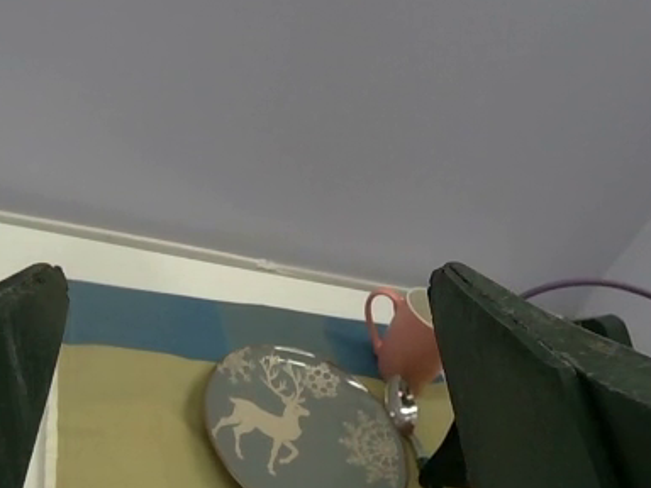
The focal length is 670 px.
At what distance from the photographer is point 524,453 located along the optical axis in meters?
0.103

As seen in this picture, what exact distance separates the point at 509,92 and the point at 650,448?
80.7cm

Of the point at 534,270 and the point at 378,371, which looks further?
the point at 534,270

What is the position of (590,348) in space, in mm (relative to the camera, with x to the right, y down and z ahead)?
(37, 15, 97)

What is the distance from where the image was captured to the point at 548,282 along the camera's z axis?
1075 mm

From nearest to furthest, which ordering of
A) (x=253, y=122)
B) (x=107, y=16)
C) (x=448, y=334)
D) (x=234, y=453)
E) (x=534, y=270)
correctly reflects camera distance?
(x=448, y=334) < (x=234, y=453) < (x=107, y=16) < (x=253, y=122) < (x=534, y=270)

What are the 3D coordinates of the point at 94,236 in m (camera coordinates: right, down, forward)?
(-0.274, -0.009, 0.766)

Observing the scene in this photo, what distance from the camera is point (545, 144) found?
89.4 centimetres

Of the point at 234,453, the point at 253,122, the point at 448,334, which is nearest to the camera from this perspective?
the point at 448,334

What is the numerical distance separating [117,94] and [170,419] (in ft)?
1.123

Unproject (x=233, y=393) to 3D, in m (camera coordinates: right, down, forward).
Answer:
(-0.090, 0.145, 0.647)

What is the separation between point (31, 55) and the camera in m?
0.640

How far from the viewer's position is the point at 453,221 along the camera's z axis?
0.939 m

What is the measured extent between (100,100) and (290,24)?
0.723 ft

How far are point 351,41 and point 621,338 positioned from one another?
0.403m

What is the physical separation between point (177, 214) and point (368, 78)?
28.3 centimetres

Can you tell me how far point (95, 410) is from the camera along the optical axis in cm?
56.8

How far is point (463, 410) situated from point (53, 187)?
70.1 centimetres

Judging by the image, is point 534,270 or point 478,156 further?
point 534,270

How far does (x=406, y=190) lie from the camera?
2.889ft

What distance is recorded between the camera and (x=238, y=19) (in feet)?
2.214

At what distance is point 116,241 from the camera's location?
2.549 feet

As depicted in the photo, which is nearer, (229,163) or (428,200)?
(229,163)
